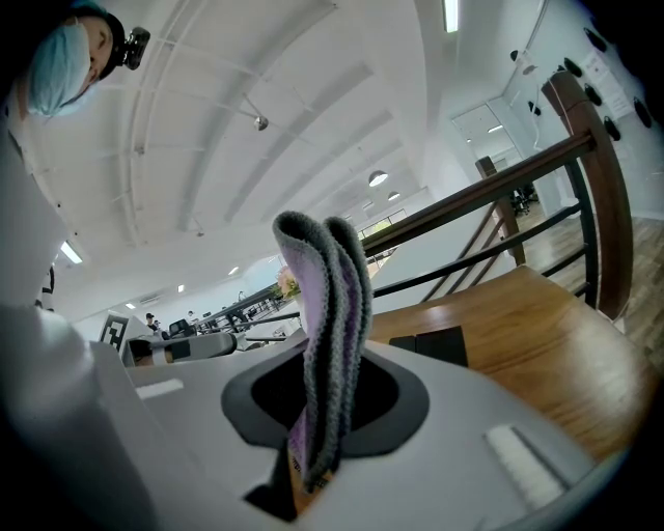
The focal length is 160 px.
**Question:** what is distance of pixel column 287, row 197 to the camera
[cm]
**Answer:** ~526 centimeters

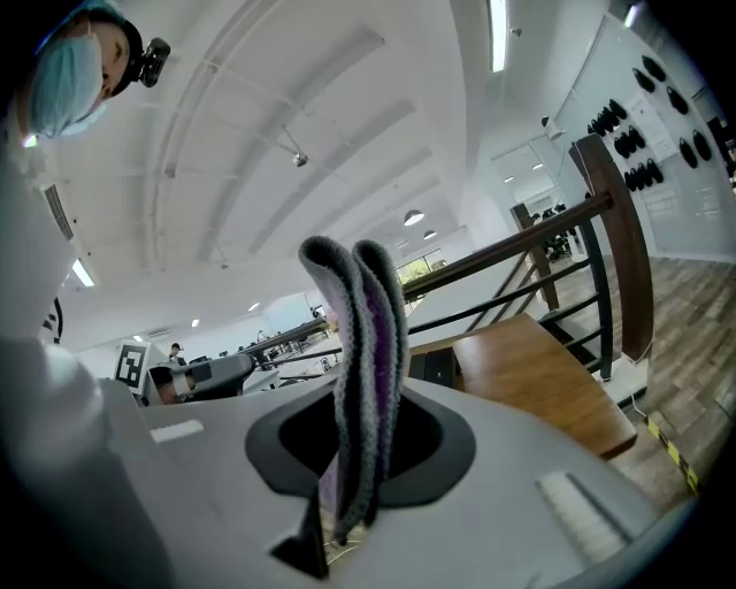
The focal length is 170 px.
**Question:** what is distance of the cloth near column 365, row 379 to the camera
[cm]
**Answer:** ~7 centimeters

